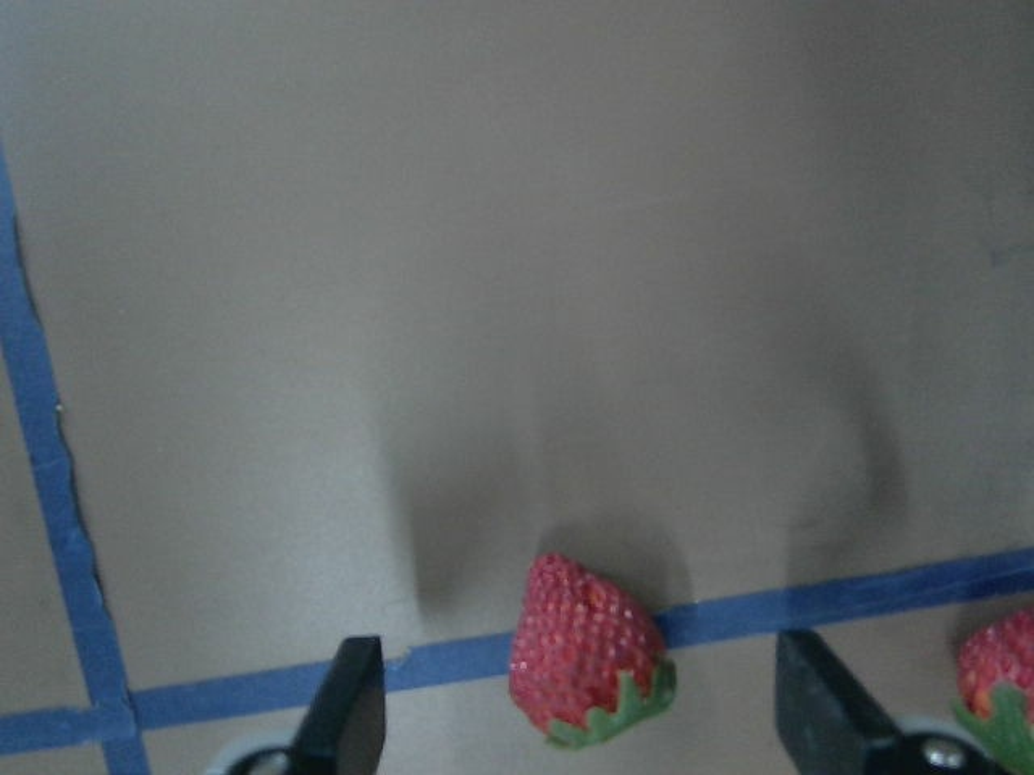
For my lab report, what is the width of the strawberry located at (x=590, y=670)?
The strawberry located at (x=590, y=670): about 32 millimeters.
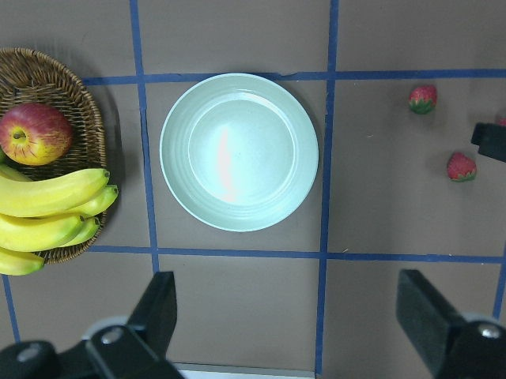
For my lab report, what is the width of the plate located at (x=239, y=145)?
The plate located at (x=239, y=145): about 198 millimeters.
